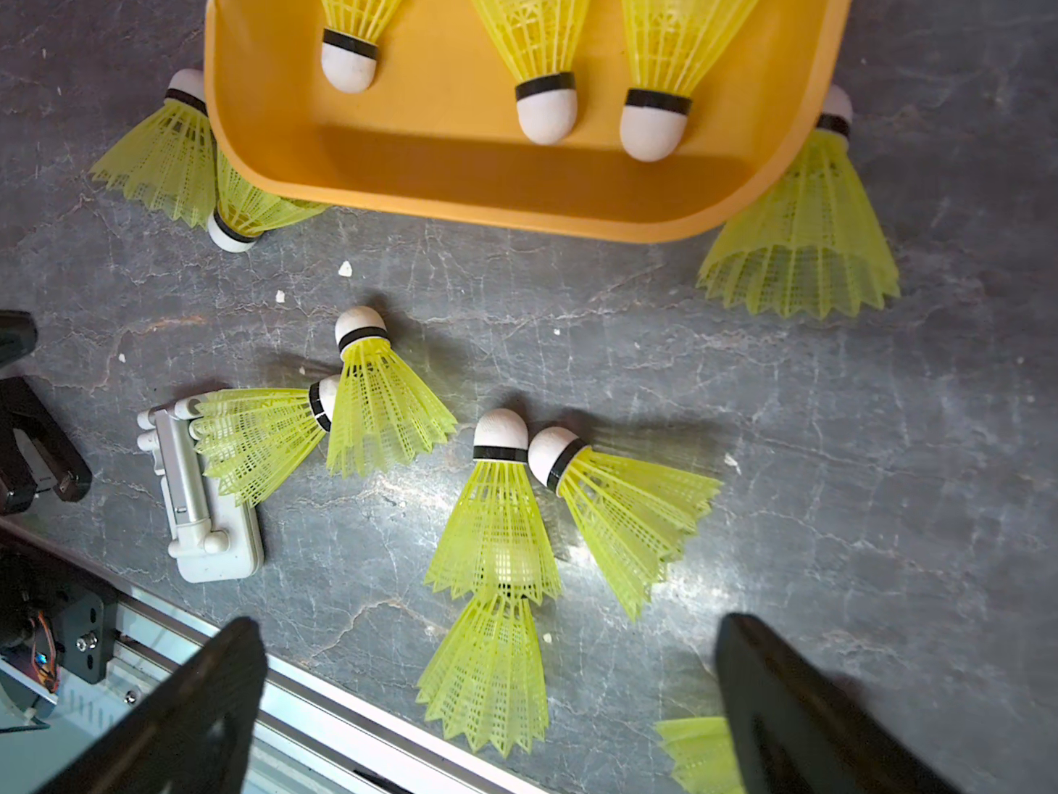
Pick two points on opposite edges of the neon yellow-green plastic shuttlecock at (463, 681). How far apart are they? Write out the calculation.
Physical size ~ 5.8 cm
Endpoints: (419, 690), (542, 667)
Size in pixels = sqrt((542 - 419)**2 + (690 - 667)**2) = 125 px
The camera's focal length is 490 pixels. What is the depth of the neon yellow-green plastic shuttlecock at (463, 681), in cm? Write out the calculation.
Depth = focal length * physical size / size in pixels = 490 * 5.8 / 125 = 22.7 cm
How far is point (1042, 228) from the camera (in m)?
0.181
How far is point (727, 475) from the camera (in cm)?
22.2
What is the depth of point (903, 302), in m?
0.197
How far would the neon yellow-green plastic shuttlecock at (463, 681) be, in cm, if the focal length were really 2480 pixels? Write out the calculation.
Depth = focal length * physical size / size in pixels = 2480 * 5.8 / 125 = 115.1 cm
